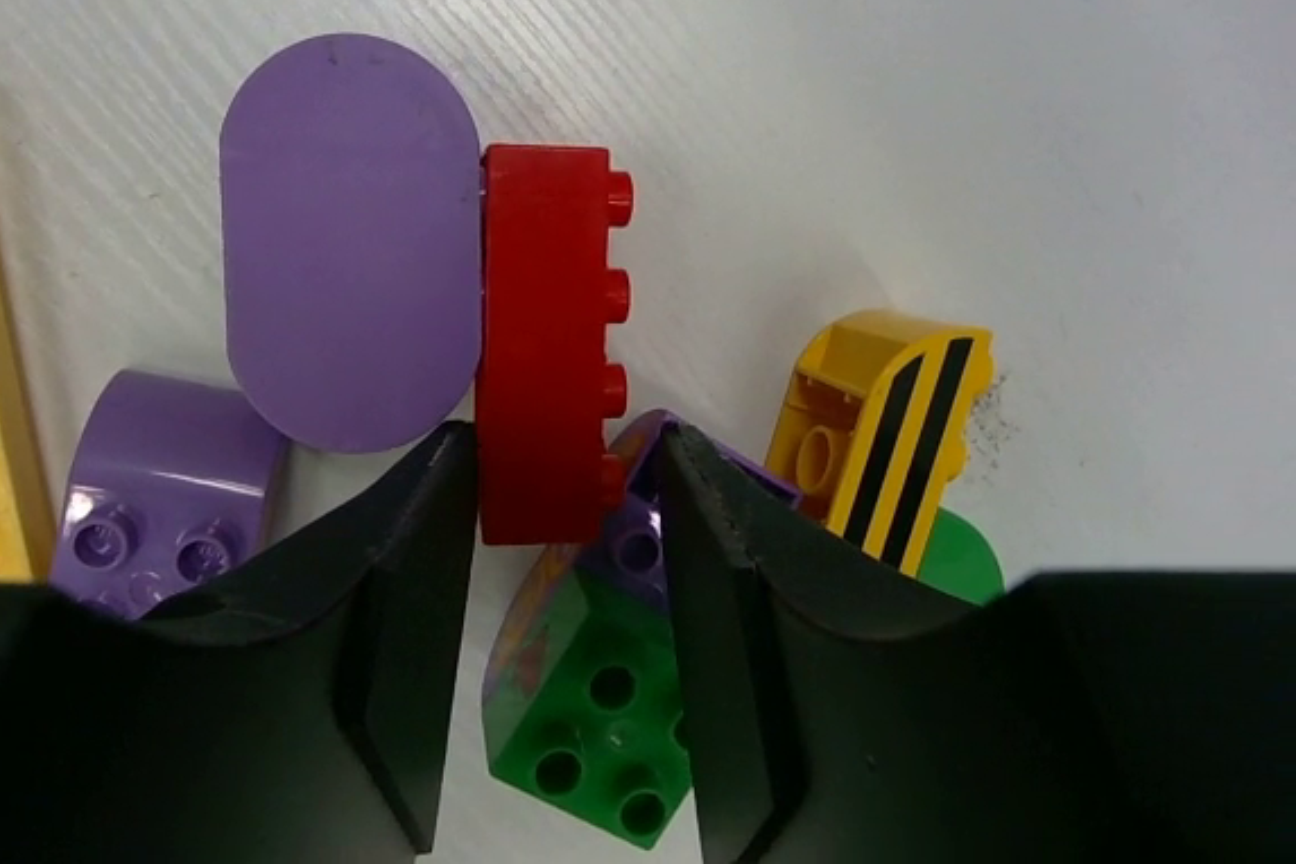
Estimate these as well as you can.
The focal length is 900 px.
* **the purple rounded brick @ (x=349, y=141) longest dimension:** 5.6 centimetres
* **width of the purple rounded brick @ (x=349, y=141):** 3.3 centimetres
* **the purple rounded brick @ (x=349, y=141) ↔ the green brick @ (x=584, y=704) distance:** 9.2 centimetres
